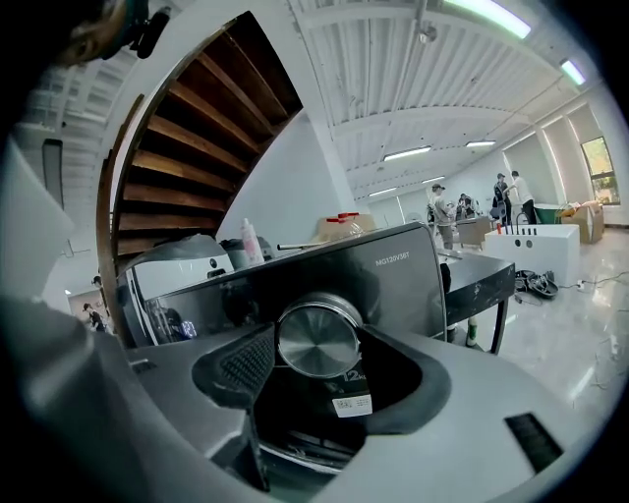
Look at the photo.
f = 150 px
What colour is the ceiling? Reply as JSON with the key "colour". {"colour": "white"}
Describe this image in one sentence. A wide fisheye view shows a dark glossy panel with a round metallic knob up close, with a wooden staircase and a bright white room with several people behind it.
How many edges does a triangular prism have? Nine edges
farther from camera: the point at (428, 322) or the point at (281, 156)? point at (281, 156)
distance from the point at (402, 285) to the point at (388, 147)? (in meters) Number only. 4.05
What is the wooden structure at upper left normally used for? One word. Climbing
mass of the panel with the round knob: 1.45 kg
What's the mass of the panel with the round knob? The panel with the round knob has a mass of 1.45 kg.
